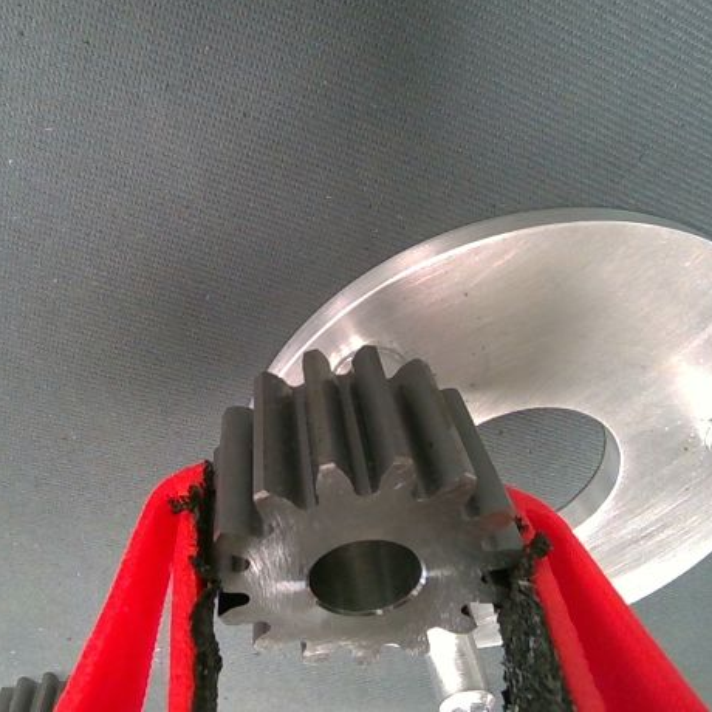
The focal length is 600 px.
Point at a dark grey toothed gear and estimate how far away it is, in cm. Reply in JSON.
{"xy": [366, 514], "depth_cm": 7.3}
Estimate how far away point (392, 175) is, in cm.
10.8
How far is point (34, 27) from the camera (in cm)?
9.1
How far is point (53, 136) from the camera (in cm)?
10.0
